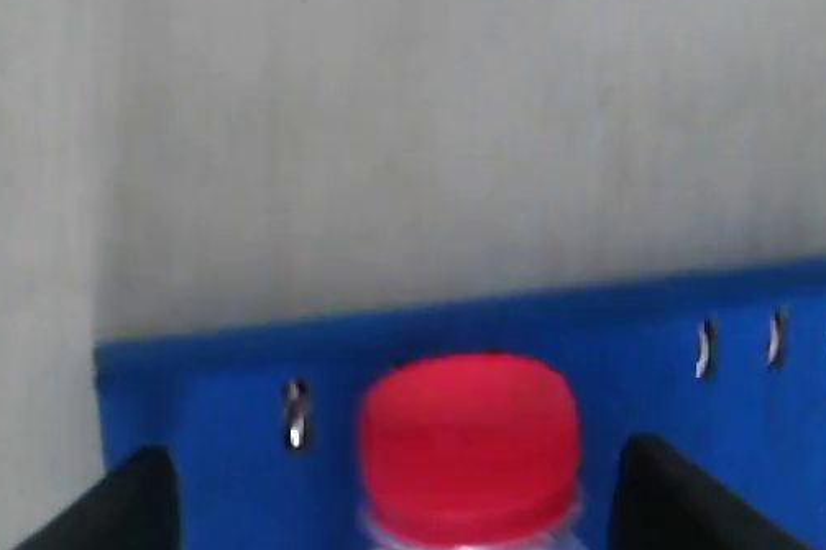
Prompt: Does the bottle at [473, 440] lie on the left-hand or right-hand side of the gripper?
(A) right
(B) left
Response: A

